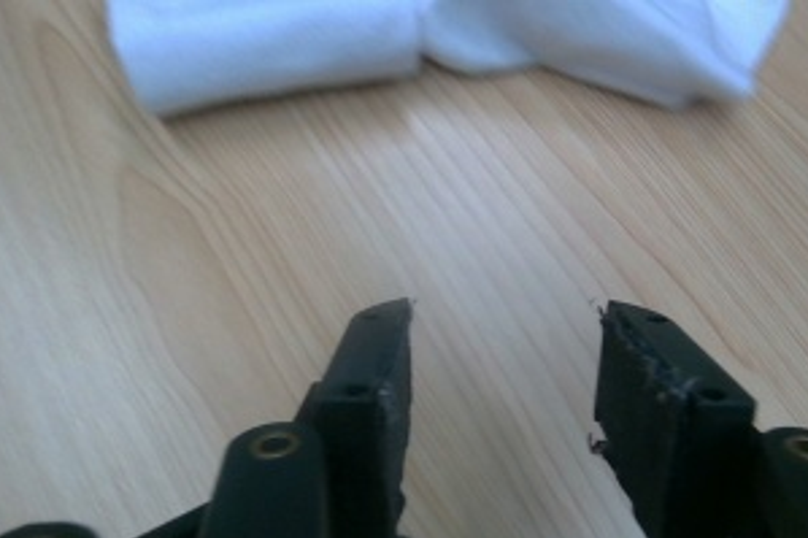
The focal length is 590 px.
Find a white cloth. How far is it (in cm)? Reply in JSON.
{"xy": [212, 52], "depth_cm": 16.9}
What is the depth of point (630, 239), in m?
0.188
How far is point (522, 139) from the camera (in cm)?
19.4
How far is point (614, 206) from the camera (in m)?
0.190
